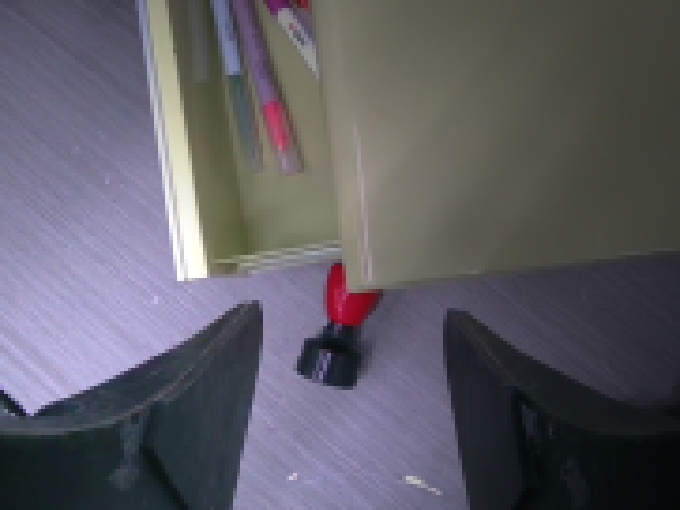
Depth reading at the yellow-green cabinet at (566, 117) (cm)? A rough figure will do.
16

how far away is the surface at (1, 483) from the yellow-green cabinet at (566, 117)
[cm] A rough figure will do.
16

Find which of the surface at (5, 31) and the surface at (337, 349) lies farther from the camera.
surface at (5, 31)

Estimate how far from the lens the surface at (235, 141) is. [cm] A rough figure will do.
29

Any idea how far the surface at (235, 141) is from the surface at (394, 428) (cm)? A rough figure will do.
21

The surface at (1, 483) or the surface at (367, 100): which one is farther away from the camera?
surface at (367, 100)

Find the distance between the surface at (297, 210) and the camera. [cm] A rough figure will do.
28

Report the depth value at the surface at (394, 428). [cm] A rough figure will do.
35

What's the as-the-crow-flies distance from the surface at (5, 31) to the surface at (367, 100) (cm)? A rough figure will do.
37

